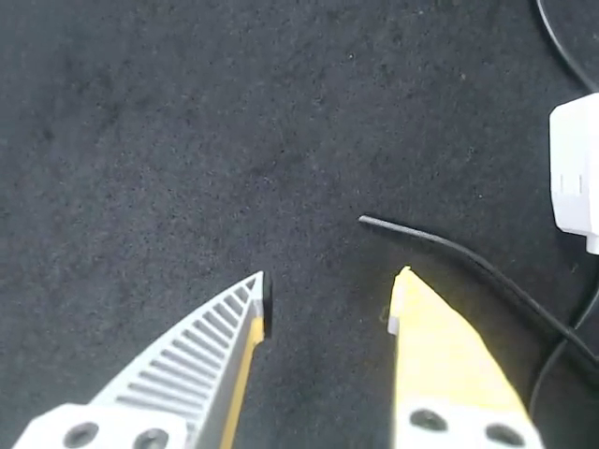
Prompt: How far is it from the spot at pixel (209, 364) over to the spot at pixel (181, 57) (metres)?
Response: 0.134

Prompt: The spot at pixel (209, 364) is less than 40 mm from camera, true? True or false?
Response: False

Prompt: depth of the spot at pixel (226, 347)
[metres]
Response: 0.094

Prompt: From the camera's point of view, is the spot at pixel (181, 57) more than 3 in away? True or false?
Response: True

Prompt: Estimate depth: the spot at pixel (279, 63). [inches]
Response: 6.8

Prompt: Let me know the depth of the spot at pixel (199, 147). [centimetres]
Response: 17.8

